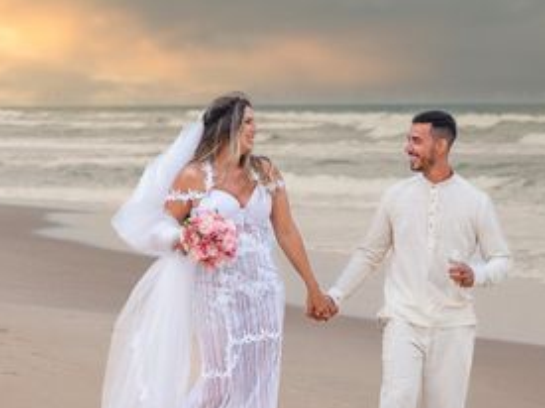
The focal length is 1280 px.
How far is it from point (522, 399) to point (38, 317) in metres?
4.58

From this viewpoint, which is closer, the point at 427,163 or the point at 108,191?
the point at 427,163

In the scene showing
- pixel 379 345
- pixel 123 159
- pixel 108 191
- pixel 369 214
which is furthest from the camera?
pixel 123 159

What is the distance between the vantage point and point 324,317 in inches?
243

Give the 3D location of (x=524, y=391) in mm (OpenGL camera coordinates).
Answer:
(1944, -1447, -10062)

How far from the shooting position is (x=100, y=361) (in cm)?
999

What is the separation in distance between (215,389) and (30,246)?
13001 millimetres

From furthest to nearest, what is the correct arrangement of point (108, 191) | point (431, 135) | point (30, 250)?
1. point (108, 191)
2. point (30, 250)
3. point (431, 135)

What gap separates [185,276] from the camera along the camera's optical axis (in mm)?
6354

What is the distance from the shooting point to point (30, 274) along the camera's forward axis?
1574 cm

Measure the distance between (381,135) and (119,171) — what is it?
27.7m

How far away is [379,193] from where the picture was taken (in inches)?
1215

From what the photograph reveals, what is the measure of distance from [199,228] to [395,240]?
937 millimetres

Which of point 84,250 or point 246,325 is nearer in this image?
point 246,325

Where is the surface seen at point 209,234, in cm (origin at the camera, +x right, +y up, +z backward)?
(-30, -15, -608)

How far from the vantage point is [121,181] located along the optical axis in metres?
33.8

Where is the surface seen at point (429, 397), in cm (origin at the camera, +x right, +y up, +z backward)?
(73, -90, -604)

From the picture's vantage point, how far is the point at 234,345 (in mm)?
6287

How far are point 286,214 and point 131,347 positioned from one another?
3.37 ft

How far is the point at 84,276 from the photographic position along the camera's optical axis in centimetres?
1590

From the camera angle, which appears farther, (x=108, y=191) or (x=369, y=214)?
(x=108, y=191)

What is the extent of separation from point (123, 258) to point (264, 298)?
11772mm

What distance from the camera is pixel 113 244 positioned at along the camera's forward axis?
19.5 meters
